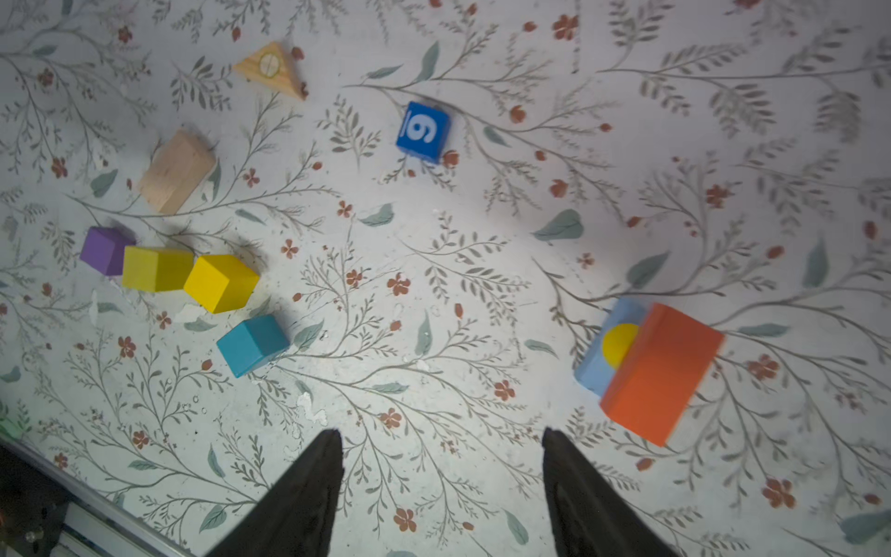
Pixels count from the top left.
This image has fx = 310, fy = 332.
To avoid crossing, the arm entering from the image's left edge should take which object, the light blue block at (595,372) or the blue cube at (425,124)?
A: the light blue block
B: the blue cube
B

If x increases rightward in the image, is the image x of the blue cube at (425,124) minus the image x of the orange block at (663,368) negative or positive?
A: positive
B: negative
B

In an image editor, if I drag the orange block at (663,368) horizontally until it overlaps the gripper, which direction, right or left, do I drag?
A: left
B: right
A

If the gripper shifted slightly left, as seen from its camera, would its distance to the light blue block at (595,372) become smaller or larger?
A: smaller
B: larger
B

